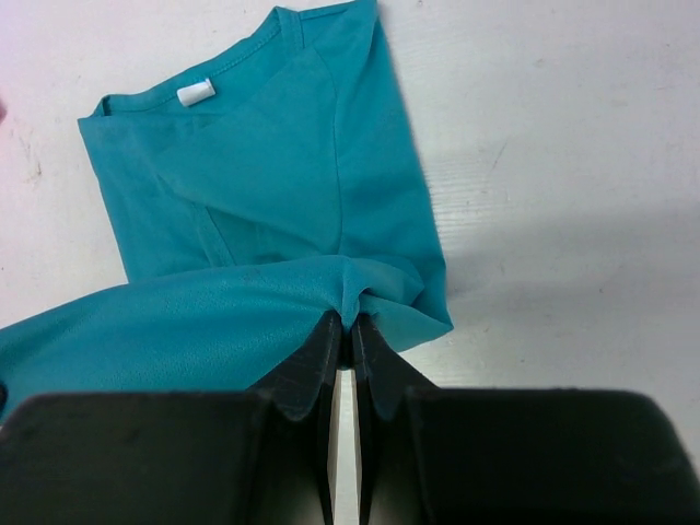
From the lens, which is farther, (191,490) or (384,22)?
(384,22)

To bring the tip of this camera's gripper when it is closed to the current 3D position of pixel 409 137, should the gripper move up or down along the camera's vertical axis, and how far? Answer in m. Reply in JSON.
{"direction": "up", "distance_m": 0.098}

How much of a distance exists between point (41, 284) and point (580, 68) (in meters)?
0.44

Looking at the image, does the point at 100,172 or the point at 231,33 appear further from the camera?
the point at 100,172

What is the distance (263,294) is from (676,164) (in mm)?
241

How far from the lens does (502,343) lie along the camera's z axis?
0.889 ft

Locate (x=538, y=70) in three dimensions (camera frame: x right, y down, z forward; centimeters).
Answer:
(11.4, -11.4, 25.5)

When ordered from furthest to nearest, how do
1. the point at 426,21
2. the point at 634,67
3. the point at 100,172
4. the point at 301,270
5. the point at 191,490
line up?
the point at 100,172, the point at 426,21, the point at 634,67, the point at 301,270, the point at 191,490

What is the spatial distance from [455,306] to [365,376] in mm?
202

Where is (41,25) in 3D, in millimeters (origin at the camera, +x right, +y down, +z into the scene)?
(-251, -192, 348)

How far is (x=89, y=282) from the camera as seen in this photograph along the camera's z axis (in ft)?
1.16

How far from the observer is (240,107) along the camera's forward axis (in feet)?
0.99

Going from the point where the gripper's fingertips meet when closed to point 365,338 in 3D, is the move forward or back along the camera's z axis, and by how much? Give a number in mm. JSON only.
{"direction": "back", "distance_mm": 36}

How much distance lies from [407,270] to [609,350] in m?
0.13

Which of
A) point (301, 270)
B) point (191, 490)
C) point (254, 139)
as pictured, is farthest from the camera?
point (254, 139)

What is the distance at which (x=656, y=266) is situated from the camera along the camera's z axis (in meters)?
0.25

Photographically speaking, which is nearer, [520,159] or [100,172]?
[520,159]

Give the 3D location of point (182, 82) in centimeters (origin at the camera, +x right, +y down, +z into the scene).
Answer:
(-12.1, -13.1, 31.3)

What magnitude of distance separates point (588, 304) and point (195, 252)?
267 mm

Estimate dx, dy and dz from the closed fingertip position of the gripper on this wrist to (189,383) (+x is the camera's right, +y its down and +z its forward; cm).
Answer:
(-5.8, 2.8, 1.5)

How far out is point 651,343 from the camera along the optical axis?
0.25 metres

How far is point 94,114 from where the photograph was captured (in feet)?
1.10

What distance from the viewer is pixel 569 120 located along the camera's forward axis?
0.25 m

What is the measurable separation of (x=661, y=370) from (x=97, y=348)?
0.975ft

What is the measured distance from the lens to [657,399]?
9.85 inches

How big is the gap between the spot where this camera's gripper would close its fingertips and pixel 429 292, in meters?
0.13

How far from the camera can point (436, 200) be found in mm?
276
